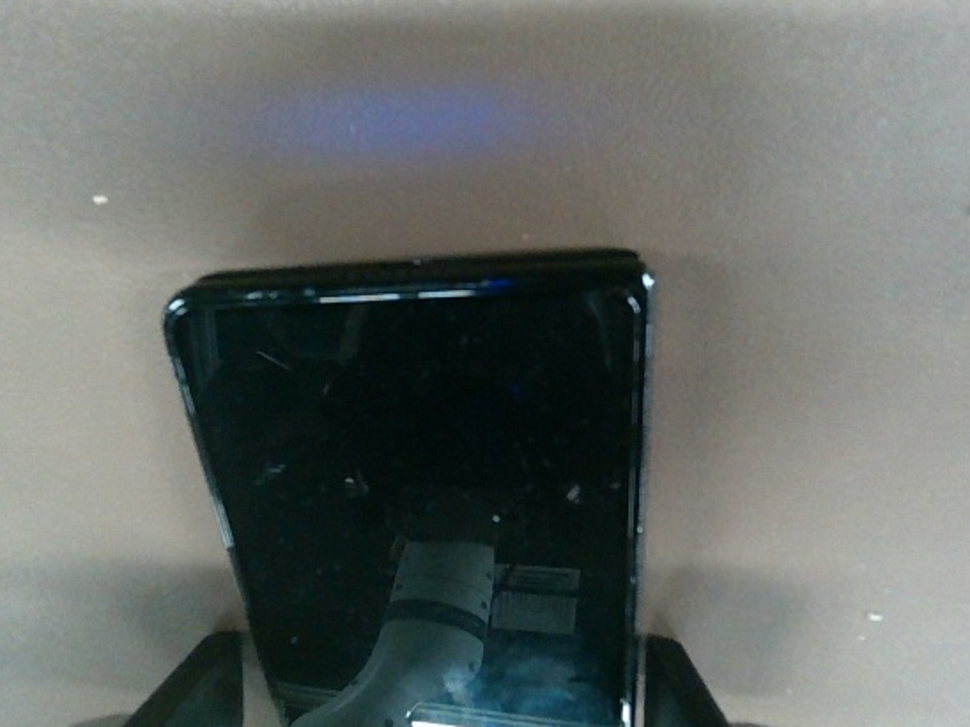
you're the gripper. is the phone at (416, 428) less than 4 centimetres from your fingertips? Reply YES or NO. NO
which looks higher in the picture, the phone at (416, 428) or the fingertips the phone at (416, 428)
